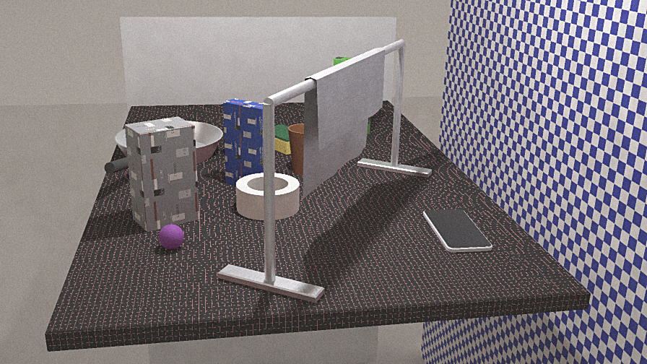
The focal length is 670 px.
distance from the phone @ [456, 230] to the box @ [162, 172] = 51 cm
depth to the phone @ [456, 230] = 115 cm
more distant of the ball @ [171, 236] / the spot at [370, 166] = the spot at [370, 166]
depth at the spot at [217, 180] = 138 cm
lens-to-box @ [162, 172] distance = 112 cm
